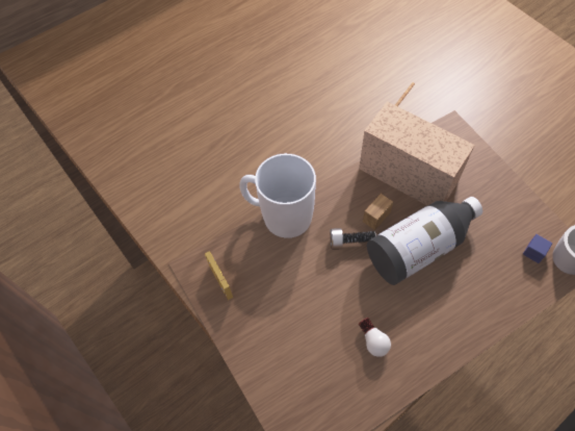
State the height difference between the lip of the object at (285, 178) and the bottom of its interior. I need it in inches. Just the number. 3.8
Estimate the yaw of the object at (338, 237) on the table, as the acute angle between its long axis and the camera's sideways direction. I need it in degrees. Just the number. 3
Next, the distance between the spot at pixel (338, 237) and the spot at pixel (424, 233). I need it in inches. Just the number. 4.6
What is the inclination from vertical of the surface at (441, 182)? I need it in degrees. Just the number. 0
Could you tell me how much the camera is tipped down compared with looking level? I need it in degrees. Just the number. 60
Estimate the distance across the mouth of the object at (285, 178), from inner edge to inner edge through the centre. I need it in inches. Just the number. 2.9
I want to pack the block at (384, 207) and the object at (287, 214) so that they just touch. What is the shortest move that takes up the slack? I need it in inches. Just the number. 2.8
